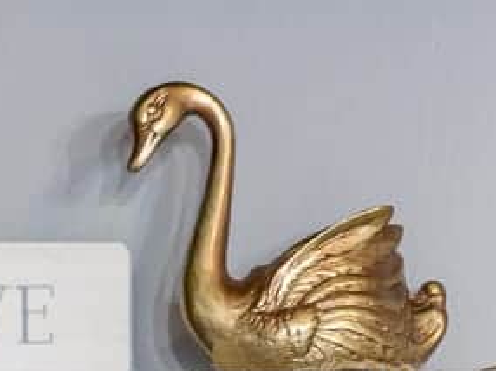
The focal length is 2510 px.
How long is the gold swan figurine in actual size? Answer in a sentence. It's 0.6 feet long.
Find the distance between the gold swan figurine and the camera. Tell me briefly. Somewhere near 4.1 feet.
